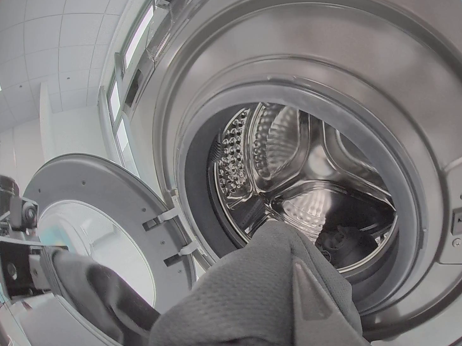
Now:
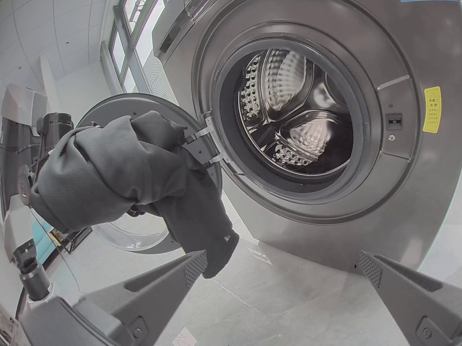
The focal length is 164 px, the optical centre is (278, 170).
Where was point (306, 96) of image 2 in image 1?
[302, 162]
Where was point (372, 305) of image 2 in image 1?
out of view
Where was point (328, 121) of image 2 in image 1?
[328, 191]
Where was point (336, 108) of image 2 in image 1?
[336, 176]
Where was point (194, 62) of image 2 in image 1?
[156, 120]
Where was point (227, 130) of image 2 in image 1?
[199, 214]
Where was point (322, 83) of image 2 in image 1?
[319, 145]
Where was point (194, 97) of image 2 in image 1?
[157, 165]
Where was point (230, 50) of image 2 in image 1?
[196, 106]
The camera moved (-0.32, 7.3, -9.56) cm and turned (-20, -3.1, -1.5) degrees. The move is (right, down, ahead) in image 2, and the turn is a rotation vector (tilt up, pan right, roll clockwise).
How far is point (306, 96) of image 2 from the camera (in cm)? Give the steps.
Match in image 1: (302, 162)
Lens distortion: too large to triangulate
Estimated depth ≈ 49.6 cm
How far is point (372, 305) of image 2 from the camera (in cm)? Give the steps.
Match in image 1: out of view, so can't triangulate
Estimated depth ≈ 28.6 cm
